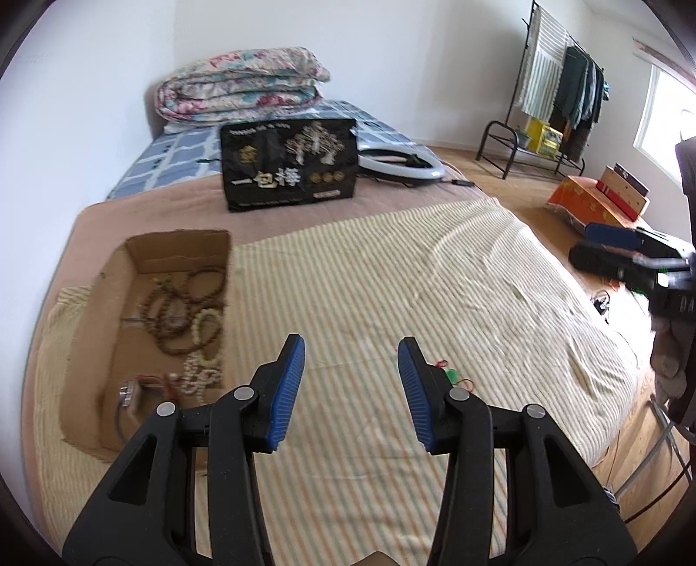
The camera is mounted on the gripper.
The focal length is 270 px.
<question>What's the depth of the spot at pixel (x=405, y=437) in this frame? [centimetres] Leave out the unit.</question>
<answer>20.9</answer>
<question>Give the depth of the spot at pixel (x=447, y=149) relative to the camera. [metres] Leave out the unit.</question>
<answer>1.894</answer>
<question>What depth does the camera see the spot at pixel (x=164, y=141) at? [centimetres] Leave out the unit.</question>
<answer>77.4</answer>
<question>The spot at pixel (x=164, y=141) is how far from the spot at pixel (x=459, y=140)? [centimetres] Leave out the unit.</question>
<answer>209.7</answer>
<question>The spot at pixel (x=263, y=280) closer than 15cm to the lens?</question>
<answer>No.</answer>
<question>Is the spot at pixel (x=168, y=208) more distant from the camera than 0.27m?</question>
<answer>Yes.</answer>
